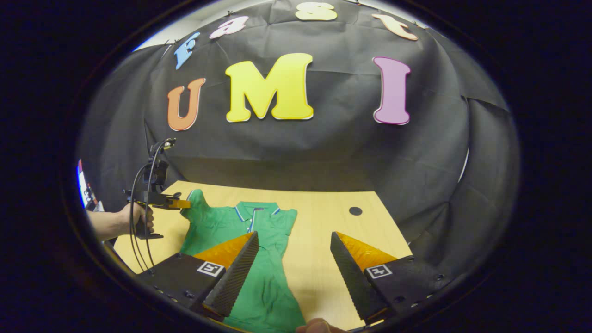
Prompt: Find the depth of the point at 320,270. Answer in centimeters. Roughly is fine.
Response: 29 cm

Prompt: I'd like the distance from the camera to the green polo shirt at 263,240. Answer in centimeters. Roughly is fine.
Response: 38 cm

Prompt: Tell me the distance between the camera and the point at 312,225. Answer in centimeters. Roughly is fine.
Response: 46 cm

Prompt: What distance separates the table at 323,231 from the camera? Answer in centimeters. Roughly is fine.
Response: 42 cm

Prompt: Is the point at 217,197 less than 100 cm out from the lens?
Response: yes

Prompt: Looking at this photo, what's the depth of the point at 207,126? Answer in centimeters. Roughly is fine.
Response: 52 cm

